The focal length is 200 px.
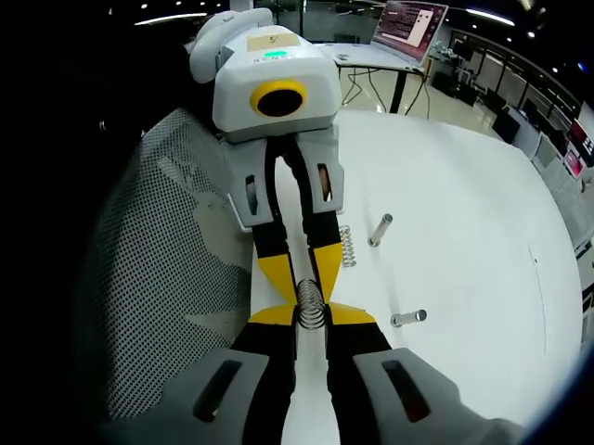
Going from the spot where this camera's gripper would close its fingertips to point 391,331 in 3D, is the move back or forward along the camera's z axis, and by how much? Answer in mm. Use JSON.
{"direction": "forward", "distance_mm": 58}

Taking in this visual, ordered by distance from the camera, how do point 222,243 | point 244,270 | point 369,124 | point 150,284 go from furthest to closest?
point 369,124
point 244,270
point 222,243
point 150,284

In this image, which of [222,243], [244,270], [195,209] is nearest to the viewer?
[195,209]

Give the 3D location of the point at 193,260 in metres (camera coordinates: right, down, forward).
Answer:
(-0.118, 0.043, 0.182)

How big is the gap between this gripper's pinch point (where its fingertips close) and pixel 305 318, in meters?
0.014

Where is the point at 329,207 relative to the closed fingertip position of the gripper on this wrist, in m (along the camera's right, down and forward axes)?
(0.013, -0.070, 0.006)

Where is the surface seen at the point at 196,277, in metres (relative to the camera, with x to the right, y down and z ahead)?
(-0.115, 0.062, 0.180)

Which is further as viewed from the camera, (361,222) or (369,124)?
(369,124)

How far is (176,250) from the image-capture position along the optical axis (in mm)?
166

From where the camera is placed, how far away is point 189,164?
19.2cm

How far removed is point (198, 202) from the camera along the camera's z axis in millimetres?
202

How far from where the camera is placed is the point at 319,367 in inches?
6.54

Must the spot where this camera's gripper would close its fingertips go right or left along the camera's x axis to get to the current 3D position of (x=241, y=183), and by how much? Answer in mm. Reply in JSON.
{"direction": "left", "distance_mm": 45}

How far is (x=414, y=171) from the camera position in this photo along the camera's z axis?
1.080 ft

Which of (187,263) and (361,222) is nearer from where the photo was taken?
(187,263)

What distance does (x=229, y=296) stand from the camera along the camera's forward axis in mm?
218

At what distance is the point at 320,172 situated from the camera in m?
0.133

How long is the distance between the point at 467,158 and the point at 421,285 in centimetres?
40.0

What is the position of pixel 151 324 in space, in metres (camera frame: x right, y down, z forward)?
(-0.134, 0.092, 0.114)

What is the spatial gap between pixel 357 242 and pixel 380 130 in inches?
12.14

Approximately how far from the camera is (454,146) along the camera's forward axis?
0.391 meters

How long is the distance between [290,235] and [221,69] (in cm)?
21.6

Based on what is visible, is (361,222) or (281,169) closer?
(361,222)

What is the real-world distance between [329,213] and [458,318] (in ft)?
0.780

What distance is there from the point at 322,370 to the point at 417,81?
5089mm

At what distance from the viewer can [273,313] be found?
0.312 feet

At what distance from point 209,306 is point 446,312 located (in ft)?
0.959
